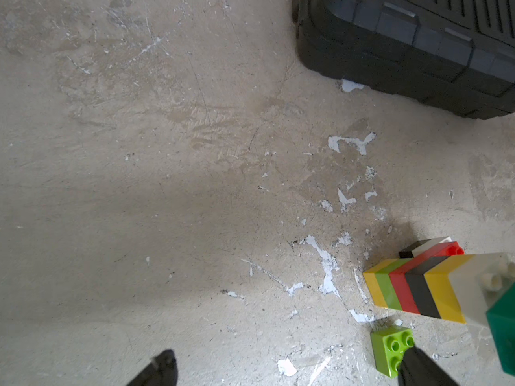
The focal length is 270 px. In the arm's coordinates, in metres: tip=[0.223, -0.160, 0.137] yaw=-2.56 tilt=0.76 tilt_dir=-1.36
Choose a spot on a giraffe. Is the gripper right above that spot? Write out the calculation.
Giraffe: pixel (422, 289)
Spot straight below the gripper: (243, 318)
Offset right in the image ≈ 0.116 m
Offset up in the image ≈ 0.021 m
Image right, in the arm's axes = (cos(yaw), sin(yaw)) = (cos(-2.56), sin(-2.56)) = (-0.836, -0.549)
Image up, in the arm's axes = (-sin(yaw), cos(yaw)) = (0.549, -0.836)
Move = offset right × image right + offset up × image up = 0.116 × (-0.836, -0.549) + 0.021 × (0.549, -0.836) = (-0.085, -0.081) m
New position = tip + move = (0.223, -0.160) + (-0.085, -0.081) = (0.138, -0.241) m
Length of the move = √((-0.085)² + (-0.081)²) = 0.117 m
Lined up (within 0.02 m)? 0.117 ≥ 0.02, so no
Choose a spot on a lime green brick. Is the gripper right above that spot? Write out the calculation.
Lime green brick: pixel (389, 348)
Spot straight below the gripper: (243, 318)
Offset right in the image ≈ 0.123 m
Offset up in the image ≈ -0.026 m
Image right, in the arm's axes = (cos(yaw), sin(yaw)) = (cos(-2.56), sin(-2.56)) = (-0.836, -0.549)
Image up, in the arm's axes = (-sin(yaw), cos(yaw)) = (0.549, -0.836)
Move = offset right × image right + offset up × image up = 0.123 × (-0.836, -0.549) + (-0.026) × (0.549, -0.836) = (-0.117, -0.046) m
New position = tip + move = (0.223, -0.160) + (-0.117, -0.046) = (0.106, -0.206) m
Length of the move = √((-0.117)² + (-0.046)²) = 0.126 m
Lined up (within 0.02 m)? 0.126 ≥ 0.02, so no
